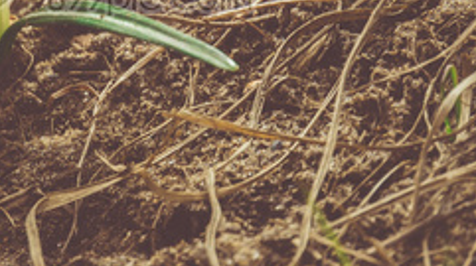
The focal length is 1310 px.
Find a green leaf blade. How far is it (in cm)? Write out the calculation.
Position in the image: (121, 28)
Edge pixels: (14, 20), (236, 64)
Span in pixels = sqrt((236 - 14)**2 + (64 - 20)**2) = 226 px
Physical span ~ 4.8 cm
Distance from the camera = focal length * physical span / span in pixels = 1310 * 4.8 / 226 = 27.8 cm
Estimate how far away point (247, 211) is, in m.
0.29
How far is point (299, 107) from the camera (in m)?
0.30
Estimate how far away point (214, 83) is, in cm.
31.0
